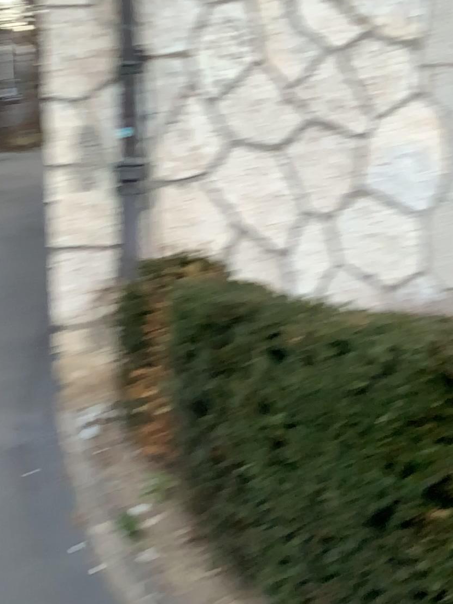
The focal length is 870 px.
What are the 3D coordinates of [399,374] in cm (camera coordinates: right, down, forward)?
(39, 16, 199)

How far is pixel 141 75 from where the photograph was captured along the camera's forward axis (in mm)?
3956

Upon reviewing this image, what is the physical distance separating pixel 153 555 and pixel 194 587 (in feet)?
0.85

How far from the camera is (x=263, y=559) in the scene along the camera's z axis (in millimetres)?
2240

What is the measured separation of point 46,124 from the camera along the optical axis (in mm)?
3940

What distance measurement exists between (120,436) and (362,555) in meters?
1.40

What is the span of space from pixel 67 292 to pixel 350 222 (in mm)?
1400

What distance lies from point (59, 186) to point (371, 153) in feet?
4.94

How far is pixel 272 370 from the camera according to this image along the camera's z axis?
2.19 meters

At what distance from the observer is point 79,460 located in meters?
3.54

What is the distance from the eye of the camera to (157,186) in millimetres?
4076

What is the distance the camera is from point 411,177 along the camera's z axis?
423cm

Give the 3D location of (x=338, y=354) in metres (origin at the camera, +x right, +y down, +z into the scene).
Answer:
(0.27, 0.13, 2.13)

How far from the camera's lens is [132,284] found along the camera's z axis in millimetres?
3292

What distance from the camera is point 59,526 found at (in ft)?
10.5

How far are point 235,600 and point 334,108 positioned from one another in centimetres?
244

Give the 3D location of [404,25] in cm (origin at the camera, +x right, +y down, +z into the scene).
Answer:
(86, -133, 407)
